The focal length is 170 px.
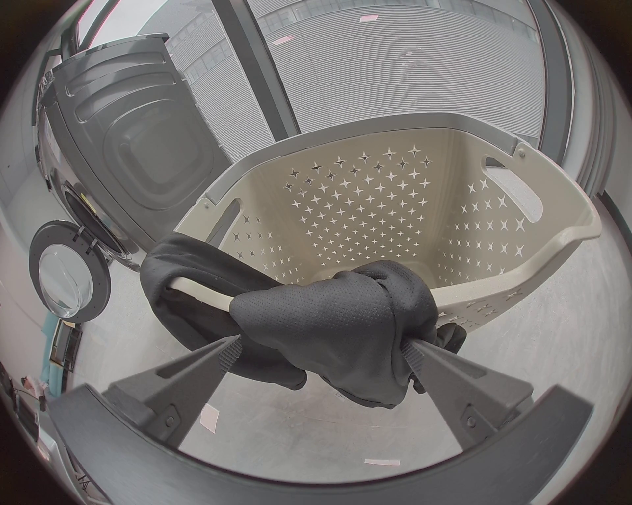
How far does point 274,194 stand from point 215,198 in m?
0.113

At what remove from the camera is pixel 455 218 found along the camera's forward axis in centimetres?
24.5

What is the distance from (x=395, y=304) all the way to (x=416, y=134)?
0.261 metres

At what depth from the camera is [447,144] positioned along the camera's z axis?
0.618 feet

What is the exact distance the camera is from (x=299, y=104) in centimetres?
62.8

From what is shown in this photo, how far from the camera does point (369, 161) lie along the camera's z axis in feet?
0.813

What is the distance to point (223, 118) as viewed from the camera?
0.672 meters

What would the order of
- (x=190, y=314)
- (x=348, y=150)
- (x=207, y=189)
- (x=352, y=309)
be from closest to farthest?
(x=352, y=309) < (x=190, y=314) < (x=207, y=189) < (x=348, y=150)

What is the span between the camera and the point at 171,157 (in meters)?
0.301

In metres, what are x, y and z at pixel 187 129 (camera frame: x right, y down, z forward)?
(-0.346, -0.331, 0.328)

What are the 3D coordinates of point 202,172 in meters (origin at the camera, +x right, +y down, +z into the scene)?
(-0.314, -0.221, 0.396)

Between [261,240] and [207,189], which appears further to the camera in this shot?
[261,240]

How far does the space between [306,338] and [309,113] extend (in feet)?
2.942

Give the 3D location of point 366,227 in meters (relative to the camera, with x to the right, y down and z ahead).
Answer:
(0.108, -0.052, 0.355)

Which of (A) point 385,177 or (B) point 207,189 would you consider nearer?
(B) point 207,189

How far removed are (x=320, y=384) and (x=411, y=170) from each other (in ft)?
1.466

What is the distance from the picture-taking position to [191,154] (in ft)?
1.165

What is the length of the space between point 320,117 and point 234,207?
2.334 feet

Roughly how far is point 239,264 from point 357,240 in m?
0.275

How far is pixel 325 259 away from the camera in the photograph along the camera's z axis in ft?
1.475

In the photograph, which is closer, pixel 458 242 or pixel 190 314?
pixel 190 314

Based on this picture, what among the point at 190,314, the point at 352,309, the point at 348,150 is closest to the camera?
the point at 352,309

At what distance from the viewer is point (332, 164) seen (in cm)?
26.1
